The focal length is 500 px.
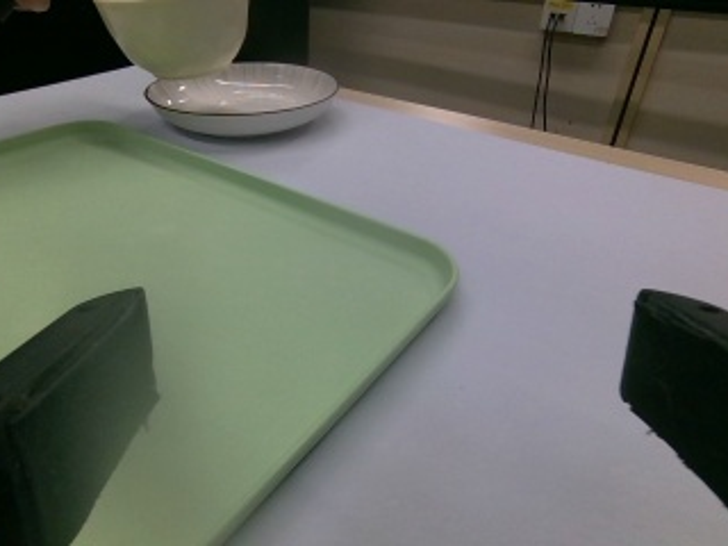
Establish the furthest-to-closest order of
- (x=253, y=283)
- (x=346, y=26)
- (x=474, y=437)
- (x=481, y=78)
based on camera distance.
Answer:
(x=346, y=26)
(x=481, y=78)
(x=253, y=283)
(x=474, y=437)

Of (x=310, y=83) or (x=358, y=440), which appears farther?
(x=310, y=83)

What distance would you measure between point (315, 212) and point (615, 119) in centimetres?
135.2

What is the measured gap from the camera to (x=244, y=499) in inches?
5.99

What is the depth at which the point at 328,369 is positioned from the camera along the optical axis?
0.697ft

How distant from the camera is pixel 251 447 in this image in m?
0.18

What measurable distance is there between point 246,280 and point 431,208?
0.455ft

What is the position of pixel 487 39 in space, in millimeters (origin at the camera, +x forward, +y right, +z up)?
(1455, 361, 682)

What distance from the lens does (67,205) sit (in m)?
0.32

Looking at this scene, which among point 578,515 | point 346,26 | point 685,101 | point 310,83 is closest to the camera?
point 578,515

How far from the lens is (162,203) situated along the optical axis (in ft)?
1.06

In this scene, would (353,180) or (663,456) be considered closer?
(663,456)

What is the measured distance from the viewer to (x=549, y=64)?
55.27 inches

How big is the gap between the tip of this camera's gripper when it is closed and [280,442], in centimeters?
9.7

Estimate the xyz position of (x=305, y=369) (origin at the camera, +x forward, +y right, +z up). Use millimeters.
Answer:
(212, -25, -42)

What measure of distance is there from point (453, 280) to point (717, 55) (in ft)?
4.45

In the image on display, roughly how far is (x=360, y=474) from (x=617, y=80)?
146.7 cm

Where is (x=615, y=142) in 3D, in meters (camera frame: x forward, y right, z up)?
(1.413, 0.704, 0.367)

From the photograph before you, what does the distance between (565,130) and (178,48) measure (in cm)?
133.1

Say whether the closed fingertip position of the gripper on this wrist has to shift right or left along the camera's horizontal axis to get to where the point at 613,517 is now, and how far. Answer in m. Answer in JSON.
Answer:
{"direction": "right", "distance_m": 0.079}

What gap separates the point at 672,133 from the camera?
4.354ft

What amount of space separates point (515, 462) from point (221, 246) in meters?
0.19

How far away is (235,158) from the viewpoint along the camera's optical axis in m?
0.39

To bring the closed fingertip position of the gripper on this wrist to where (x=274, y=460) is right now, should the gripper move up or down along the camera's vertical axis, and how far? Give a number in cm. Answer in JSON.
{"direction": "down", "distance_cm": 6.1}

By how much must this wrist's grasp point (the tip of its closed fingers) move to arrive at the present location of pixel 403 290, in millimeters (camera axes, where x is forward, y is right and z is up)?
(144, 16, -2)

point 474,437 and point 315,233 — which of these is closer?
point 474,437

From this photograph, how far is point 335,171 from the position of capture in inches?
14.83
